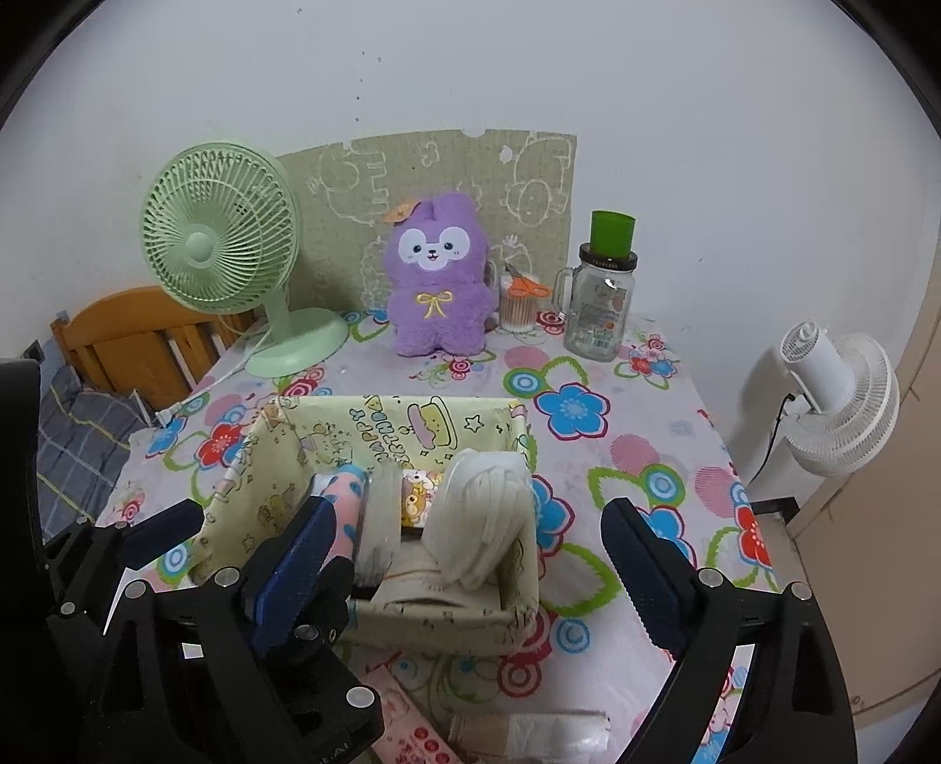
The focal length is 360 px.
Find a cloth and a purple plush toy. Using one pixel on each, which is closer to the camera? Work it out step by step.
Cloth: at (625, 425), depth ≈ 36.2 cm
Purple plush toy: at (442, 301), depth ≈ 42.7 cm
Compare the depths: 36.2 < 42.7
Answer: cloth
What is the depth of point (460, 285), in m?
0.428
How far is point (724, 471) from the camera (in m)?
0.305
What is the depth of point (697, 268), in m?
0.479
